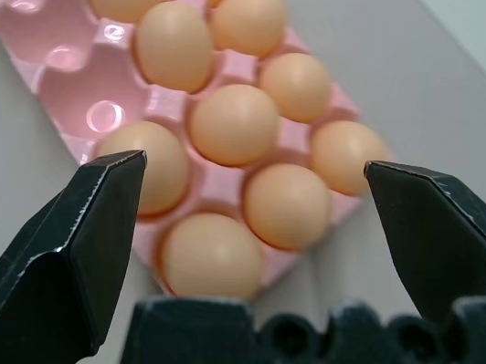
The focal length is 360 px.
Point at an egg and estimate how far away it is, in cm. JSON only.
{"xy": [174, 45], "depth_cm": 17.3}
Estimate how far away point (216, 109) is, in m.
0.168
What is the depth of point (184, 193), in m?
0.165
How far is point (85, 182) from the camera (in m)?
0.070
